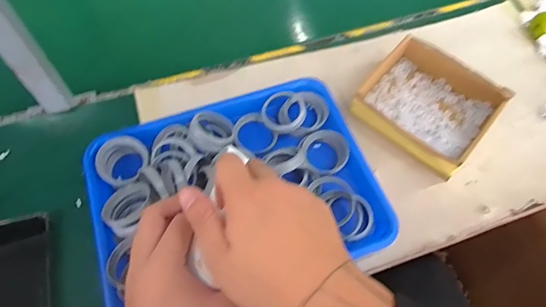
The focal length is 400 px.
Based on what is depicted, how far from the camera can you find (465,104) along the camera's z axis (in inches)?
22.87

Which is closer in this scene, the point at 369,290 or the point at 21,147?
the point at 369,290

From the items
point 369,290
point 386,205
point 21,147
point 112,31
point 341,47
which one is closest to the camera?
point 369,290

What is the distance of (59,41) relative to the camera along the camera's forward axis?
2.900 feet

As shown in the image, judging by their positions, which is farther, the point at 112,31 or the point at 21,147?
the point at 112,31

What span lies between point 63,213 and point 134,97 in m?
0.18

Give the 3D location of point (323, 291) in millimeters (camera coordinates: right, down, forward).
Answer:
(33, 89, 267)

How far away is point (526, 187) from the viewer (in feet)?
1.75

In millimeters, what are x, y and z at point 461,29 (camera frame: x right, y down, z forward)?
(314, -207, 659)

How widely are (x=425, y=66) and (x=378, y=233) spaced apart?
27.0 cm

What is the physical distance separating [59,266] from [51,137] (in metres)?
0.18

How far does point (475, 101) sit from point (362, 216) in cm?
26.1

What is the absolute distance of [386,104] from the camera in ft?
1.89

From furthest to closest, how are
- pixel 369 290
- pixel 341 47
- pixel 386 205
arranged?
pixel 341 47
pixel 386 205
pixel 369 290

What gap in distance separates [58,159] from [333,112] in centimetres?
38.1

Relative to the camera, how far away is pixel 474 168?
544 millimetres

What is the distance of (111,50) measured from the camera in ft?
3.11

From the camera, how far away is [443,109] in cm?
57.4

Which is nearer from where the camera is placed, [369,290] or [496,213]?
[369,290]

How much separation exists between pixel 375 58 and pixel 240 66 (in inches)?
8.24

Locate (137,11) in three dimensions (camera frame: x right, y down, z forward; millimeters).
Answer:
(-321, -335, 917)

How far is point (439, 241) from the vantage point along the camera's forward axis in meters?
0.50

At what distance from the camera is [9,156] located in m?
0.53
